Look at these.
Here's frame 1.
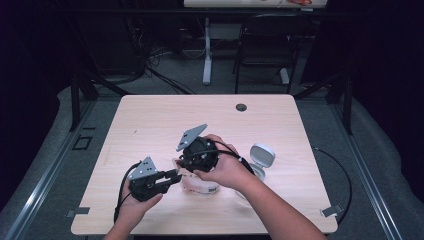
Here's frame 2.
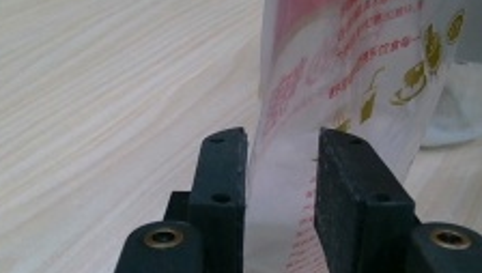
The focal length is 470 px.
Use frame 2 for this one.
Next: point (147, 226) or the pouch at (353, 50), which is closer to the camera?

point (147, 226)

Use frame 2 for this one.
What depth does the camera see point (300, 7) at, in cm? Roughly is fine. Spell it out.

ten centimetres

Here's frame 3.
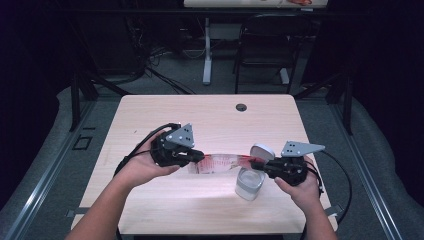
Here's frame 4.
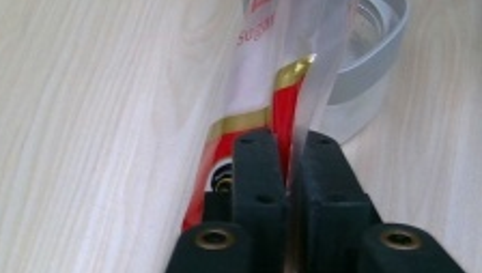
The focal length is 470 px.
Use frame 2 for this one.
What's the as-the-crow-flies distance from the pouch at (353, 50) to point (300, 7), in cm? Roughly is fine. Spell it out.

two centimetres

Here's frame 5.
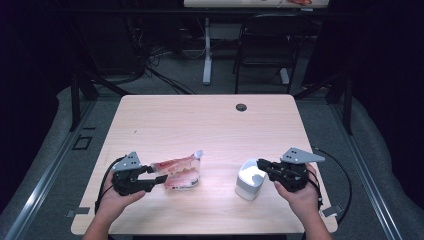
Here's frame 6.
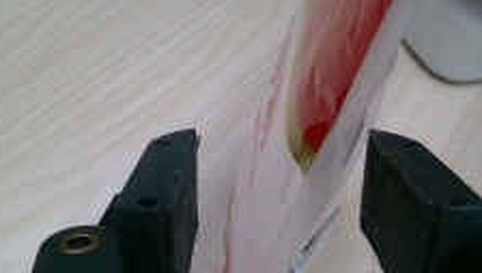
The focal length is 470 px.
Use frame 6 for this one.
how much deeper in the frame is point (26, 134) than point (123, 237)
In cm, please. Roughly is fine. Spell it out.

seventeen centimetres

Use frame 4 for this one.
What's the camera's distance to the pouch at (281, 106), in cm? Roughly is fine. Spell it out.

twelve centimetres

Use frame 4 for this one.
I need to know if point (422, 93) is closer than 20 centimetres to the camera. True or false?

false

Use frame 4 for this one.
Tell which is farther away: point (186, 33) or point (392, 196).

point (186, 33)

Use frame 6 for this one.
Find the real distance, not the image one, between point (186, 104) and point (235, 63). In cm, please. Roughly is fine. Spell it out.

five centimetres

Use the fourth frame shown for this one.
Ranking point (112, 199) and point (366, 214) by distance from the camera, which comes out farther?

point (112, 199)

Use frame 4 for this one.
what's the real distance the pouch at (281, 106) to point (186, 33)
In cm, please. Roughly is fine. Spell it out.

thirty centimetres

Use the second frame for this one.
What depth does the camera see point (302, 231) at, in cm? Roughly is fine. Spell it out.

fourteen centimetres

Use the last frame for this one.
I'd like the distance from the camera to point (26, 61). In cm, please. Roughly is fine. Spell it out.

twenty-eight centimetres

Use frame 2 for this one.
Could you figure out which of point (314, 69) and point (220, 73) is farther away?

point (220, 73)

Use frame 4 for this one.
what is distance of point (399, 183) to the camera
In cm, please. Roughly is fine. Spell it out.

thirty-two centimetres

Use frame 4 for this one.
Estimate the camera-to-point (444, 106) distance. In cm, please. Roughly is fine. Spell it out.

thirty-four centimetres

